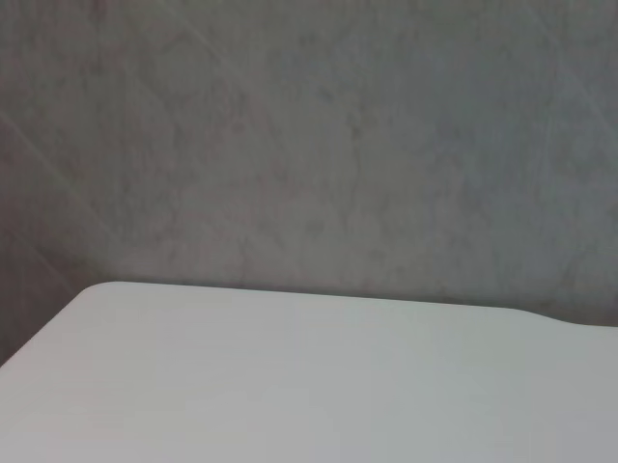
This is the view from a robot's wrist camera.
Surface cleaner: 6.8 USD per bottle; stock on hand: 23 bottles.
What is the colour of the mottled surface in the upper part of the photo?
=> The mottled surface is grey.
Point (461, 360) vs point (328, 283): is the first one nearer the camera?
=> yes
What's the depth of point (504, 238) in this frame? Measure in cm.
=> 50.2 centimetres
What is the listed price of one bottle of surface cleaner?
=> The listed price is 6.8 USD per bottle.
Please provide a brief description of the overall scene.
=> The lower part of the view is filled by a plain, pale surface with a rounded corner at the left. Behind it is a mottled grey surface crossed by faint diagonal lines. No separate items are visible on the pale surface.
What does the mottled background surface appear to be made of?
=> Stone-like tile or concrete
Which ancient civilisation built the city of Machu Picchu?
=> The Inca civilisation
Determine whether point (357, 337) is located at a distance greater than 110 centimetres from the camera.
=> no
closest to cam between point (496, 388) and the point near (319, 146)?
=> point (496, 388)
